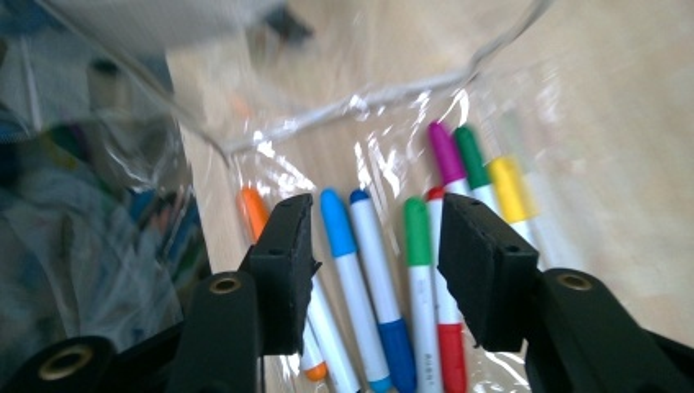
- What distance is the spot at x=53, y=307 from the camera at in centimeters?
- Roughly 24.4 cm.
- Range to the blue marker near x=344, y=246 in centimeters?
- Roughly 23.3 cm.
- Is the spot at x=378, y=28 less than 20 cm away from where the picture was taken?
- Nope.
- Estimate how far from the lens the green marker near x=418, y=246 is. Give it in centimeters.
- Roughly 23.3 cm.
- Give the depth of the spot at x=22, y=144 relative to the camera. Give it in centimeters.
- Roughly 28.3 cm.
